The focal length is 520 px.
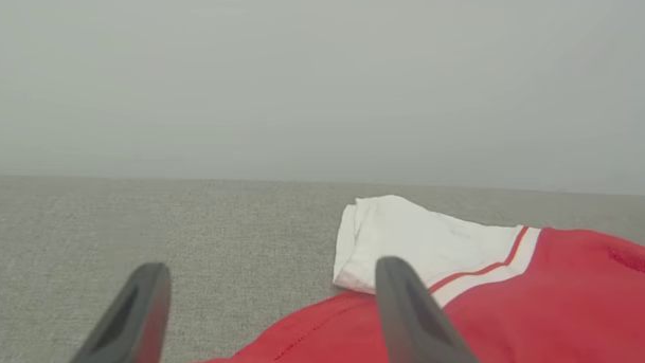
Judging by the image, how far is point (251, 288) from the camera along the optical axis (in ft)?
1.01

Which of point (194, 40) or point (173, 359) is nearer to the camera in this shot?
point (173, 359)

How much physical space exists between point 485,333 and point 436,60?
16.46 inches

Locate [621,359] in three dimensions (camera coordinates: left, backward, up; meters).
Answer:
(-0.139, -0.237, -0.083)

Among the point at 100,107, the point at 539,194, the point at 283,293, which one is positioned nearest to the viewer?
the point at 283,293

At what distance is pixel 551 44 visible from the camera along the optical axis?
1.988 feet

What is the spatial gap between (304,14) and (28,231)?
34.8 cm

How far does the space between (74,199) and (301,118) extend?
282 millimetres

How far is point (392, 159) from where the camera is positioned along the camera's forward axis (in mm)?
650

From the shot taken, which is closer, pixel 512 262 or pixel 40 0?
pixel 512 262

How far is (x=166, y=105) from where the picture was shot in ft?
1.92

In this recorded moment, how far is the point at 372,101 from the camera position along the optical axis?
0.61 m

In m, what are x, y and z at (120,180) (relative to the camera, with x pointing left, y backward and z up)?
(0.176, -0.445, 0.001)

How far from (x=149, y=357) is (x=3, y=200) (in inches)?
14.90

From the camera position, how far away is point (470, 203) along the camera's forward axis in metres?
0.45

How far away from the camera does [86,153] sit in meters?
0.60

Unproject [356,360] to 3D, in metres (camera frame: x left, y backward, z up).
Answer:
(-0.015, -0.229, -0.081)

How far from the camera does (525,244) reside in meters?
0.36

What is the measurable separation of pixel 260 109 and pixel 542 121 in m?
0.34

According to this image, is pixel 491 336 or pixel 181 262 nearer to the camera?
pixel 491 336

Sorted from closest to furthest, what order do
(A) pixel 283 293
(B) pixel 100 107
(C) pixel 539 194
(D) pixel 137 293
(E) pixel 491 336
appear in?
(D) pixel 137 293 < (E) pixel 491 336 < (A) pixel 283 293 < (C) pixel 539 194 < (B) pixel 100 107

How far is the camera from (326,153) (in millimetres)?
637

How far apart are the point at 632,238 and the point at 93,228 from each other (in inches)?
16.19
